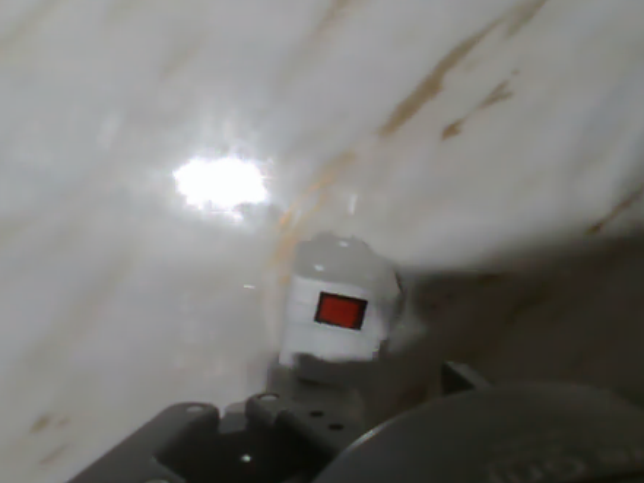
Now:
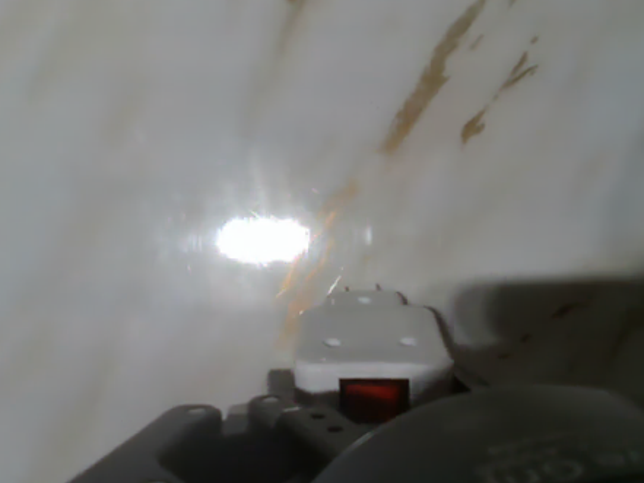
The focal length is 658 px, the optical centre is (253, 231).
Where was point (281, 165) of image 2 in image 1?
[297, 127]
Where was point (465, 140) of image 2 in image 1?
[444, 139]
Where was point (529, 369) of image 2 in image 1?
[448, 324]
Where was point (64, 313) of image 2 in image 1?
[98, 207]
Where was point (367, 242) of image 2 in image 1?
[350, 205]
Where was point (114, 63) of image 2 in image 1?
[179, 12]
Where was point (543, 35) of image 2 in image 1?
[523, 72]
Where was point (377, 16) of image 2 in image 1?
[399, 25]
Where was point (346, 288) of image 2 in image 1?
[330, 232]
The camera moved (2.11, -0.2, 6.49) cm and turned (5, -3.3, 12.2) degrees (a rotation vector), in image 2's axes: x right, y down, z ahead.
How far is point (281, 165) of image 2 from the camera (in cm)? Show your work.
Same point in image 1: (297, 127)
Lens distortion: small
Corrected for the turn = (297, 127) rotated by (-5, 3.3, -12.2) degrees = (317, 174)
Disparity in x = 317 − 281 = 36 px
Pixels from centre = 317 − 253 = 64 px
Depth = (focal length × move right − pixels from centre × move ahead) ÷ disparity = (658 × 2.11 − 64 × 6.49) ÷ 36 = (1388.38 − 415.36) ÷ 36 = 973.02 ÷ 36 = 27.0 cm
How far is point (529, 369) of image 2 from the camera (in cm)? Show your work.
Same point in image 1: (448, 324)
Lens distortion: small
Corrected for the turn = (448, 324) rotated by (-5, 3.3, -12.2) degrees = (515, 336)
Disparity in y = 336 − 369 = -33 px
Pixels from centre = 336 − 231 = 105 px
Depth = (focal length × move down − pixels from centre × move ahead) ÷ disparity = (658 × (-0.2) − 105 × 6.49) ÷ (-33) = (-131.6 − 681.45) ÷ (-33) = -813.05 ÷ (-33) = 24.6 cm
